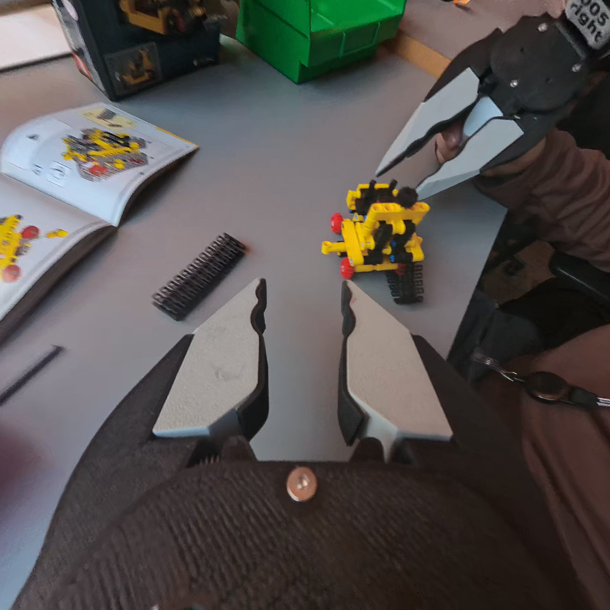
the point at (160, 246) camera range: 203 mm
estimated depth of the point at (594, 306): 645 mm
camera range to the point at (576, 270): 363 mm
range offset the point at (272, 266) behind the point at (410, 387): 141 mm
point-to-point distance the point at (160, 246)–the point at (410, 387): 207 mm
